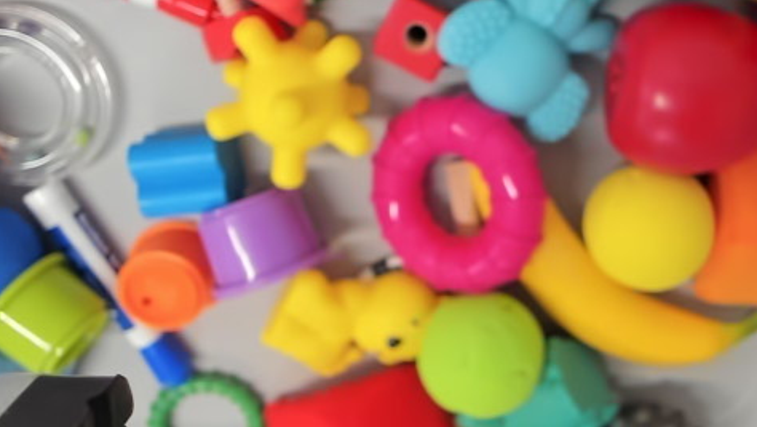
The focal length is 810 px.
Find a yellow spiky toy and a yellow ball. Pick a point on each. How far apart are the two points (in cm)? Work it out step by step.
Yellow spiky toy: pixel (299, 104), depth ≈ 34.1 cm
Yellow ball: pixel (647, 224), depth ≈ 36.8 cm
Difference in the image plane ≈ 16.1 cm
Depth difference = 36.8 − 34.1 = 2.7 cm
Total distance = √(difference in the image plane² + depth difference²) = √(16.1² + 2.7²) = 16.3 cm
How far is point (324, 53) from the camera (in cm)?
35.2
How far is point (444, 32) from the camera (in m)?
0.355
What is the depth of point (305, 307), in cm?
39.5
